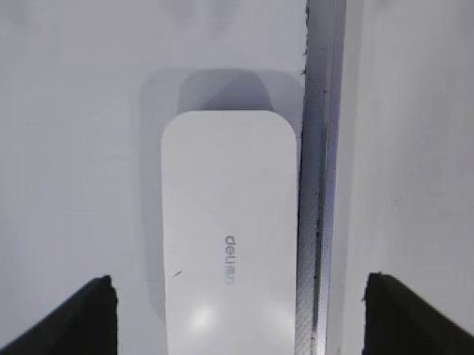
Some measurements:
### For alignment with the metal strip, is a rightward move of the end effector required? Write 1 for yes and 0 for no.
1

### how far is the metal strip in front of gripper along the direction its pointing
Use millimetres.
141 mm

